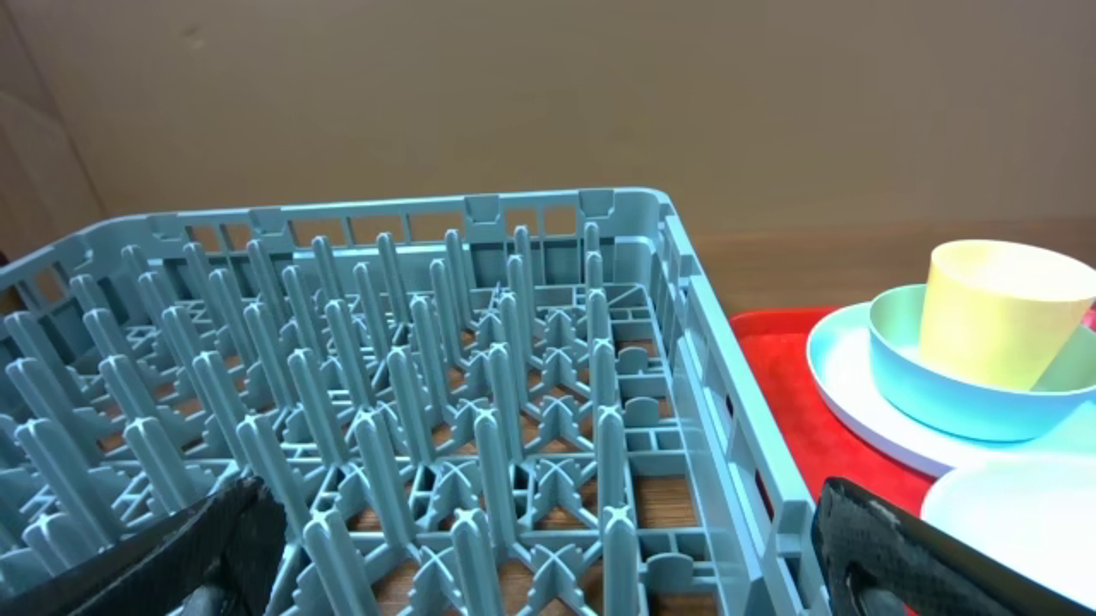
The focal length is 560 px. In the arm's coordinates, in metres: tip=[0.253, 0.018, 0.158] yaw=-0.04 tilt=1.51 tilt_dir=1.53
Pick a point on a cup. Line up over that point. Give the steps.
Cup: at (1007, 312)
Where the gripper would land: below the picture
Error right in the picture ≈ 0.240 m
Error up in the picture ≈ 0.187 m
Picture right, in the arm's axes = (cos(yaw), sin(yaw)) = (cos(-0.04), sin(-0.04)) = (0.999, -0.040)
Picture up, in the arm's axes = (-sin(yaw), cos(yaw)) = (0.040, 0.999)
Move = error right * picture right + error up * picture up = 0.240 * (0.999, -0.040) + 0.187 * (0.040, 0.999) = (0.247, 0.177) m
New position = tip + move = (0.253, 0.018) + (0.247, 0.177) = (0.500, 0.195) m
Length of the move = sqrt(0.247^2 + 0.177^2) = 0.304 m
Already lined up (within 0.02 m)? 0.304 >= 0.02, so no
